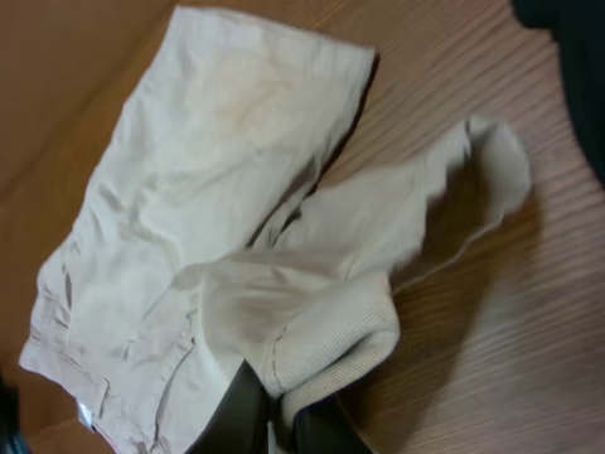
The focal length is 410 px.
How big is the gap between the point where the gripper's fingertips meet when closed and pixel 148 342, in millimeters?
420

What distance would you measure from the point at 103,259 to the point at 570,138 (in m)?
0.483

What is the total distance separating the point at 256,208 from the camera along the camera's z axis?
15.65 inches

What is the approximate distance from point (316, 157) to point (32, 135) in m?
0.455

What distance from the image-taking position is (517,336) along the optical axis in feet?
0.950

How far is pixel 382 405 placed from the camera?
0.332 metres

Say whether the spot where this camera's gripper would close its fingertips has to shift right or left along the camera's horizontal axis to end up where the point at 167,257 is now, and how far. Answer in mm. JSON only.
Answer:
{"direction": "left", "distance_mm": 148}

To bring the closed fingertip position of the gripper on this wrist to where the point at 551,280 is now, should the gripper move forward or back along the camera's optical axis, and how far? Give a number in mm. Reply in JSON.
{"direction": "forward", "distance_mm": 186}

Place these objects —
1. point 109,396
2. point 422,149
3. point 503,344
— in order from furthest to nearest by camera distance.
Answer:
1. point 109,396
2. point 422,149
3. point 503,344

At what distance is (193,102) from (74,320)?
0.326 meters

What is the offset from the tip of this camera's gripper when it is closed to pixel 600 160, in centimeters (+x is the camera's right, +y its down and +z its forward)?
(18.0, -7.3, 15.3)

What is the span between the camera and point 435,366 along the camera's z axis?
1.031 ft

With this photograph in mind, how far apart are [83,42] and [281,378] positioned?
1.727 feet

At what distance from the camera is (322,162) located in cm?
36.6

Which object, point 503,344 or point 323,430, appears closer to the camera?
point 323,430

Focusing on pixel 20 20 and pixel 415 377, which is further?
pixel 20 20

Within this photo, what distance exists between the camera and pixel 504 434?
0.954 feet

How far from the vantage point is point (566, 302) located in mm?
277

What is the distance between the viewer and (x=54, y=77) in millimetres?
492

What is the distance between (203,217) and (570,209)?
321 mm

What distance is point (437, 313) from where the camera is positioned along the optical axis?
31.5cm

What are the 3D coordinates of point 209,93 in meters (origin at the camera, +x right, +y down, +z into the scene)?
(-0.099, -0.141, 0.429)

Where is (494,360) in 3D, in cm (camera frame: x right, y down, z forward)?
(13.5, 9.4, 29.6)

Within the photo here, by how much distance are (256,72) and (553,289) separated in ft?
1.030

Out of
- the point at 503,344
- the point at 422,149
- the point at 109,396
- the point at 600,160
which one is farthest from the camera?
the point at 109,396

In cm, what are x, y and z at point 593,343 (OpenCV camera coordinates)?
(18.4, 7.4, 26.9)
